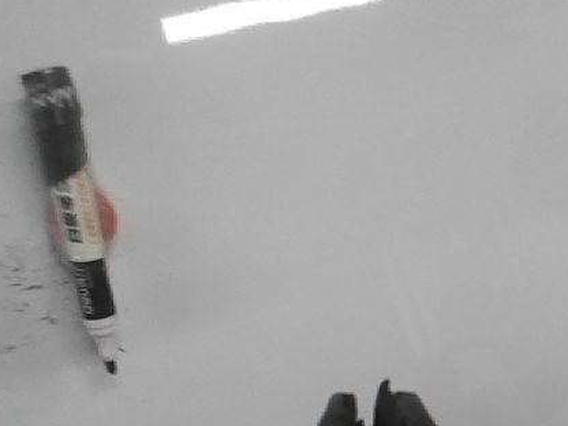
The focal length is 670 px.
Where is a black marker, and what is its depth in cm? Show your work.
Location: (56, 114)
Opposite edges: (45, 68), (116, 367)
Apparent size = sqrt((116 - 45)**2 + (367 - 68)**2) = 307 px
Physical size ~ 13.6 cm
Distance from the camera = focal length * physical size / apparent size = 670 * 13.6 / 307 = 29.7 cm
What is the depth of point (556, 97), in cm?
37.9
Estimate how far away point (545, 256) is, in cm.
40.7
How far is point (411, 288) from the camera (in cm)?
38.6
